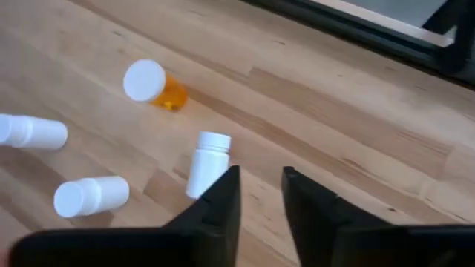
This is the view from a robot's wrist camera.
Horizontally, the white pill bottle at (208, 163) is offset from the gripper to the left.
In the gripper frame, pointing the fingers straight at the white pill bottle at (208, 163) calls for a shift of 0.046 m to the left and 0.063 m down.
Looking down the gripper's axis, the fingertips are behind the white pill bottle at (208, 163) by 0.130 m.
